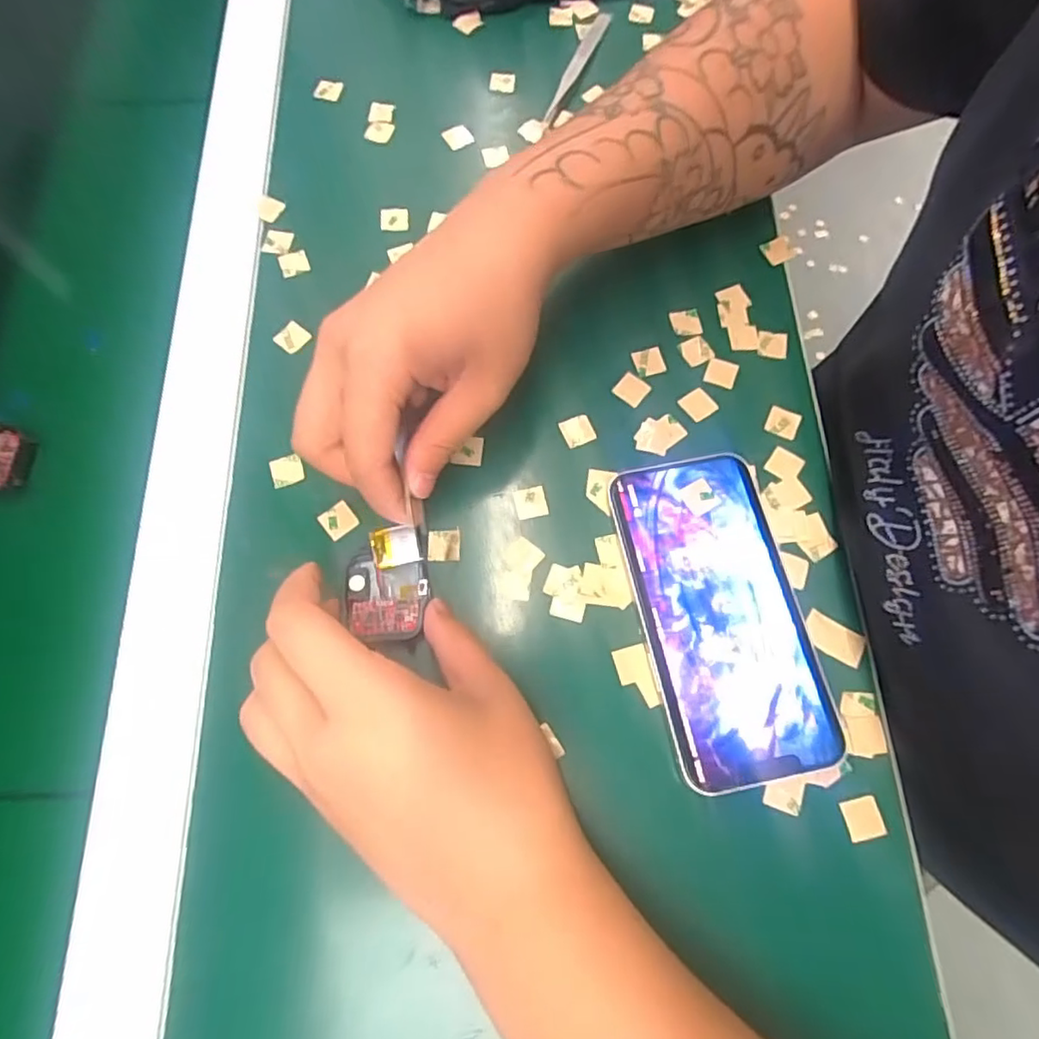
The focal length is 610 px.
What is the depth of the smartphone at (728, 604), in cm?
27.5
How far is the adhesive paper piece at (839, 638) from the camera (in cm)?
27.6
